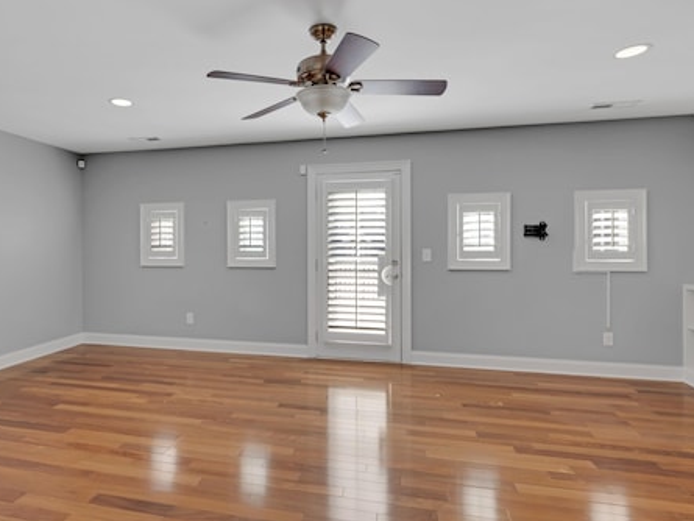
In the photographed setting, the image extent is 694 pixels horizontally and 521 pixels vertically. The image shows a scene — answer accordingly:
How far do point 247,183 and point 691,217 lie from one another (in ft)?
14.4

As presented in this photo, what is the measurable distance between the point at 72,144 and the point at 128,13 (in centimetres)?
336

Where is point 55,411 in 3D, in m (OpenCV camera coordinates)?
(-2.20, 1.14, 3.19)

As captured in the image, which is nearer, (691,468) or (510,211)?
(691,468)

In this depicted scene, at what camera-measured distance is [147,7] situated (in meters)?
2.09

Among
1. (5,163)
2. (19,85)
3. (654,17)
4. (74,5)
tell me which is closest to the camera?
(74,5)

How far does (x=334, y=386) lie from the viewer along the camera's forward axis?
13.2ft

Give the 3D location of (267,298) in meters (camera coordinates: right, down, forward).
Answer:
(-0.93, 0.44, 5.10)

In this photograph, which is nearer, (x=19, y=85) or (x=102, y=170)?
(x=19, y=85)

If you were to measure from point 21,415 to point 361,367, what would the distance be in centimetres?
298

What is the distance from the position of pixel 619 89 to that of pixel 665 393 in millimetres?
2532

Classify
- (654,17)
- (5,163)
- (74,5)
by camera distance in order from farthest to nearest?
(5,163) → (654,17) → (74,5)

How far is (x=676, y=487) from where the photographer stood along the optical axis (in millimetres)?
2491

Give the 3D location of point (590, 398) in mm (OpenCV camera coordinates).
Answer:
(1957, 1124, 3913)

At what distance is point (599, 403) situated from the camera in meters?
3.81

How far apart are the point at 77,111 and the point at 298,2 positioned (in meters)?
2.62

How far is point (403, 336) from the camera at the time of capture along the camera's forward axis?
16.0 ft

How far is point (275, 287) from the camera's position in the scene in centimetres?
508

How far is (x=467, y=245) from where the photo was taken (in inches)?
187

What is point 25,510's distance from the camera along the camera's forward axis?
197 cm

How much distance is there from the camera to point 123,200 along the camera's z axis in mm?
5337

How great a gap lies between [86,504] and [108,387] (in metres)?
1.91

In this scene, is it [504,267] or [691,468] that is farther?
[504,267]
